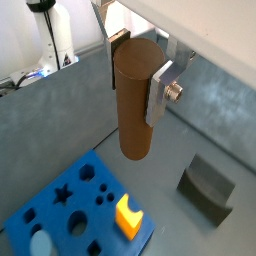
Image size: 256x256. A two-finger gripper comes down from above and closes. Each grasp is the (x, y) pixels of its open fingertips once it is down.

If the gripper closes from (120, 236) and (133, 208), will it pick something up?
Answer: Yes

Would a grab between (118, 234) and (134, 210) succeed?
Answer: Yes

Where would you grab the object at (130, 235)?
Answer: [[117, 232], [136, 210]]

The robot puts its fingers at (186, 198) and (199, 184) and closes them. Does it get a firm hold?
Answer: Yes

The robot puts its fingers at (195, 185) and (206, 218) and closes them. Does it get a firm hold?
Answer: Yes

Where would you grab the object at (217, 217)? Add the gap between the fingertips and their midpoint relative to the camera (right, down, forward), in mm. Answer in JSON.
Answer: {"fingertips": [[186, 199], [200, 184]], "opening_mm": 59, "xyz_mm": [182, 124, 412]}

